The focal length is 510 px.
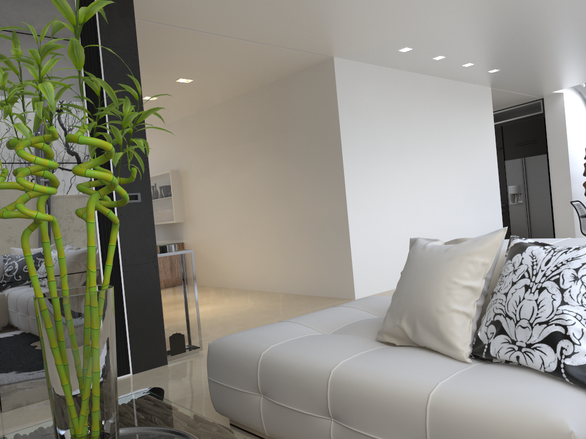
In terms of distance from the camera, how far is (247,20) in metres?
4.66

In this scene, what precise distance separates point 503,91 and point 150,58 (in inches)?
250

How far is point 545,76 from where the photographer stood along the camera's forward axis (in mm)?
8108

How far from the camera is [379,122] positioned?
6537 millimetres

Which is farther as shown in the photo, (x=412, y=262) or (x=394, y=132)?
(x=394, y=132)

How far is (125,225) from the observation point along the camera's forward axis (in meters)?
3.82

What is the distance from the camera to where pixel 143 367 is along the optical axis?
3.85m

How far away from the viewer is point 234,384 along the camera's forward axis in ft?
8.19

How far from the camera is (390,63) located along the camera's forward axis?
6.54m

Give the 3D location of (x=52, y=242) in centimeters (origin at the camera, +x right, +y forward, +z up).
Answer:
(-165, 347, -16)

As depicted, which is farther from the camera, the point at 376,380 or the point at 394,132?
the point at 394,132

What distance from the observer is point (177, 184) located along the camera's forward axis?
8.94 metres

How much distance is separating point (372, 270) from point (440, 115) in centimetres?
273

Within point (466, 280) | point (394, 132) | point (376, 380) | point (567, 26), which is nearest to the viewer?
point (376, 380)

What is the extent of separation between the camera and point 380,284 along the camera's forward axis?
6377 mm

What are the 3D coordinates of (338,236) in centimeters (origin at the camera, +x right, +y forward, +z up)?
(55, 619, -21)

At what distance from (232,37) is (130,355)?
3.19 meters

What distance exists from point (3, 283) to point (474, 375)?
2958 mm

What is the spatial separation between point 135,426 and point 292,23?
4.09 metres

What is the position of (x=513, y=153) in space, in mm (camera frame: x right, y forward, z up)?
(4638, 10697, 1393)

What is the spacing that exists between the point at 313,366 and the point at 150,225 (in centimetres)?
226

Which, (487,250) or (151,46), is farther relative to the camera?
(151,46)

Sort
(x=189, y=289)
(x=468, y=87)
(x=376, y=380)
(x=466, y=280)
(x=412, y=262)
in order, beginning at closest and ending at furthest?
1. (x=376, y=380)
2. (x=466, y=280)
3. (x=412, y=262)
4. (x=189, y=289)
5. (x=468, y=87)
